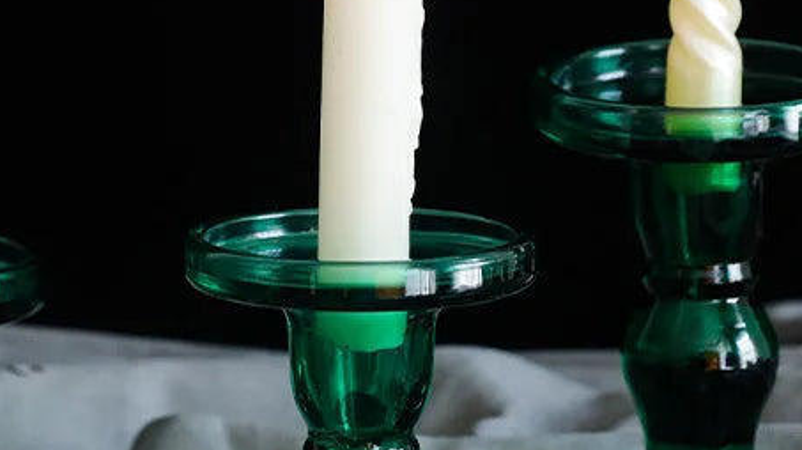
camera-to-glass candle holder rim @ (356, 282) distance - 88.0 centimeters
range to the point at (234, 378) - 122.3 centimeters
the point at (724, 179) depth from viewpoint - 99.4 centimeters
viewer distance to the point at (443, 284) - 88.5 centimeters
